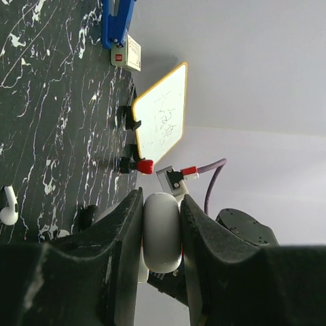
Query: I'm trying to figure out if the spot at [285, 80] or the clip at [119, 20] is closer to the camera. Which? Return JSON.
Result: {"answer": "clip at [119, 20]"}
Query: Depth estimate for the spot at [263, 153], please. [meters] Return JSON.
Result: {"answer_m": 0.920}
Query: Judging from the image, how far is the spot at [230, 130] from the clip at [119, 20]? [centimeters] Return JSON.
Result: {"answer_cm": 62.1}
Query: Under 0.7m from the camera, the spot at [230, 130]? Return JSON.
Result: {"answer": false}
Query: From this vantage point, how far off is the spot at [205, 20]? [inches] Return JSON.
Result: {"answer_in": 22.5}
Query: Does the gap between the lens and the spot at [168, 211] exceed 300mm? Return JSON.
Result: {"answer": false}
